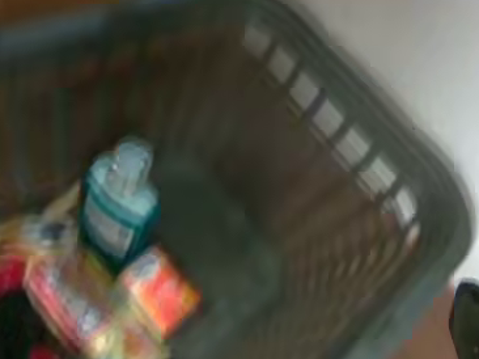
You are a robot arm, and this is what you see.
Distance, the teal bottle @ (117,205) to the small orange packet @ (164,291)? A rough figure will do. Close to 0.12 metres.
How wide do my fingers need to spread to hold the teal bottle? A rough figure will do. The teal bottle: about 0.07 metres.
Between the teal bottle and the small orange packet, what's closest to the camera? Looks like the teal bottle.
